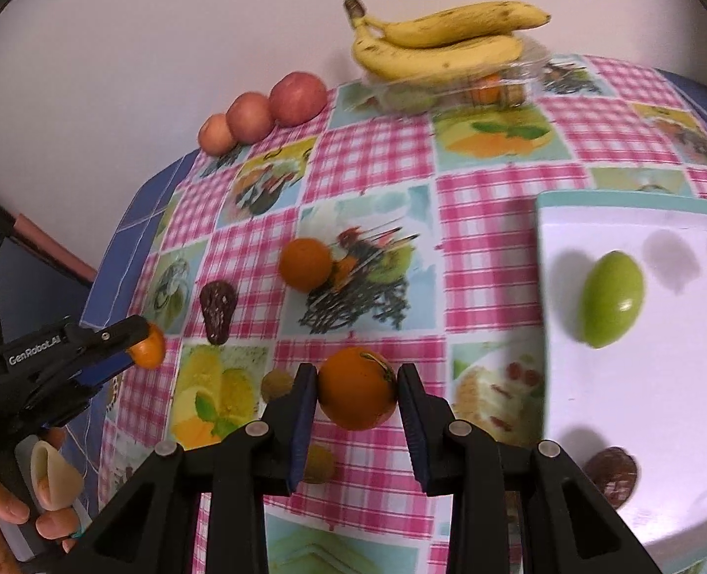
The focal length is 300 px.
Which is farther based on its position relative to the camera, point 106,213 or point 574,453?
point 106,213

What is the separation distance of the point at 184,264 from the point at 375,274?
24.3 centimetres

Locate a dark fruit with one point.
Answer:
(611, 471)

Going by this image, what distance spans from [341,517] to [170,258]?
1.156 feet

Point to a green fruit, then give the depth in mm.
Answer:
(611,298), 108 mm

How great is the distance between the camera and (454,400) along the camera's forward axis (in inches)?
6.06

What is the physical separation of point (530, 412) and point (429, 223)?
0.14 meters

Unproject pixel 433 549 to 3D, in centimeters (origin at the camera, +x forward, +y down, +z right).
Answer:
(11.6, 14.5, 4.5)

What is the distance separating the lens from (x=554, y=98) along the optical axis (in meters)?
0.22

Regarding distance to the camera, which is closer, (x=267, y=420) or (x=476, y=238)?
(x=267, y=420)

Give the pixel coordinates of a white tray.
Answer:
(675, 231)

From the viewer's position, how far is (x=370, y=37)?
0.22 m

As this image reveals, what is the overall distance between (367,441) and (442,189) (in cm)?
18.2

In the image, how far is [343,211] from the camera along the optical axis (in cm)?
24.5

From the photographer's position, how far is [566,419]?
119 millimetres

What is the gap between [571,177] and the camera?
0.17m

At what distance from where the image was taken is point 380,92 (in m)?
0.24

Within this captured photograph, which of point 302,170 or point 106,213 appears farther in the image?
point 106,213

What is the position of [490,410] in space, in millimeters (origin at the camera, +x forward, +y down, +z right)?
(143, 67, 75)

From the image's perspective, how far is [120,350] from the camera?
149 millimetres
